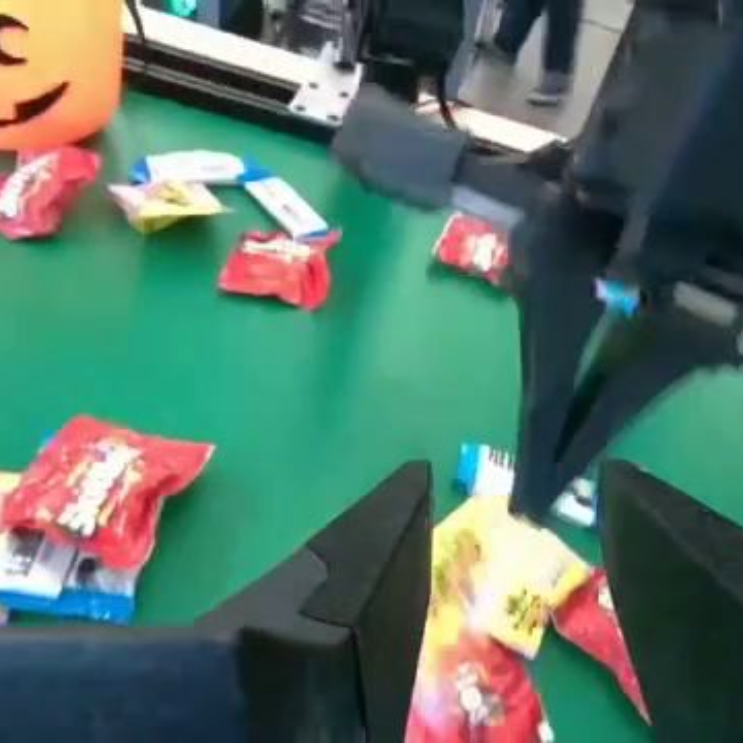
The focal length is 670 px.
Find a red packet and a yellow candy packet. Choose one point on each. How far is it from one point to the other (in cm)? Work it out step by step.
Red packet: pixel (25, 197), depth ≈ 42.4 cm
Yellow candy packet: pixel (162, 203), depth ≈ 46.0 cm
Gap in the image plane ≈ 7.2 cm
Depth gap = 46.0 - 42.4 = 3.6 cm
Total distance = √(gap in the image plane² + depth gap²) = √(7.2² + 3.6²) = 8.0 cm
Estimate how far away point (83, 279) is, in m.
0.418
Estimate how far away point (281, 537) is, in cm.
33.5
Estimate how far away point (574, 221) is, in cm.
18.0
